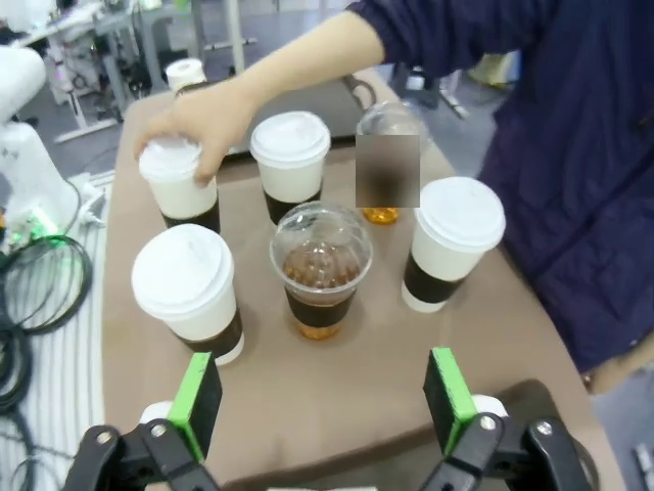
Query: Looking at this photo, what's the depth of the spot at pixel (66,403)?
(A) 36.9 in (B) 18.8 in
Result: B
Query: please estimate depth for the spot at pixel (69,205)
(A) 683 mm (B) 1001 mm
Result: A
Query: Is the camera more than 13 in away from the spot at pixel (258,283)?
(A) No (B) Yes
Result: B
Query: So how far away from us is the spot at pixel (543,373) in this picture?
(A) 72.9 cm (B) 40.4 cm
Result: B
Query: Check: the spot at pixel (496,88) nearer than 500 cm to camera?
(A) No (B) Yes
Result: B
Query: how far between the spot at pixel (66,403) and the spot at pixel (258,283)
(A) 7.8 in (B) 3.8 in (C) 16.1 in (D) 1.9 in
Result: C
